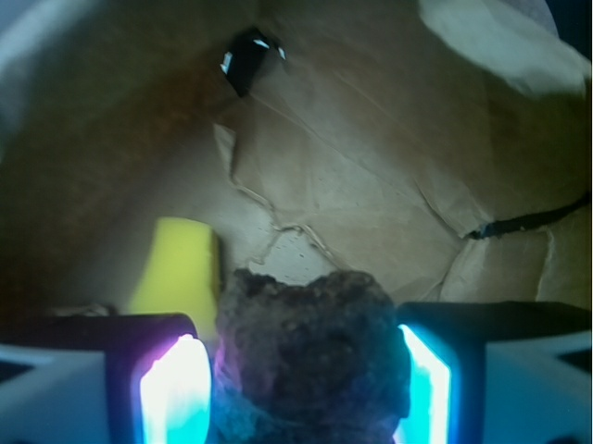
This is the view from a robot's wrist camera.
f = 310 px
i need the depth for the spot at pixel (322, 219)
Use m. -> Estimated at 0.181m.
the depth at the spot at pixel (420, 234) in m? -> It's about 0.173m away.
depth of the spot at pixel (453, 261)
Use m. -> 0.166m.
how far away is the spot at pixel (200, 194) from the camera in this shot
Use m. -> I'd say 0.185m.
What's the z-distance of the spot at pixel (320, 258) from the camera in m? -> Around 0.177m.
Need depth of the spot at pixel (357, 153) from the camera. Use m. -> It's about 0.183m away.
Estimate how far from the lens the spot at pixel (90, 234) is. Use m. -> 0.174m from the camera.
